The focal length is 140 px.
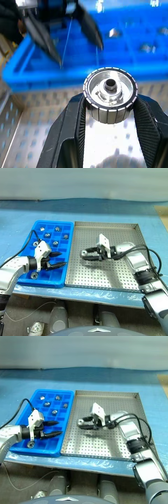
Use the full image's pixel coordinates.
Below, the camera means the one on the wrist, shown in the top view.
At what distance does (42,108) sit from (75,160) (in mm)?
140

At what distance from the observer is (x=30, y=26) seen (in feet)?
0.506

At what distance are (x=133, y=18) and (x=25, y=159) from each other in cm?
34.9

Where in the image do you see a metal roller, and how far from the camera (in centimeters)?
[111,87], 8.4 centimeters

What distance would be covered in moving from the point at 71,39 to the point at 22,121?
0.179m

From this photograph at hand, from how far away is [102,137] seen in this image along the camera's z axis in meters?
0.160

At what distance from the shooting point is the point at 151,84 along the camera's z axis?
171 millimetres

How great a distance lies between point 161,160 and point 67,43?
0.816 feet

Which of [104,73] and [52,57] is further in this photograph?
[52,57]

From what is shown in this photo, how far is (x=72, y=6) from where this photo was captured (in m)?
0.183

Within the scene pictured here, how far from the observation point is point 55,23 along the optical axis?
19.2cm

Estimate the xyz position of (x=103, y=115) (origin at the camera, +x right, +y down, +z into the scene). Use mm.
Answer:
(12, 20, 84)

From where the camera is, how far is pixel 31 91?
7.19 inches

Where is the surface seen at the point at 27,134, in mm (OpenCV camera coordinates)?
(-69, 62, 172)

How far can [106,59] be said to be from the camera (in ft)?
0.740

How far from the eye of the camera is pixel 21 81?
0.172 metres

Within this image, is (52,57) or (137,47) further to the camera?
(137,47)

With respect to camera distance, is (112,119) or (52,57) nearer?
(112,119)
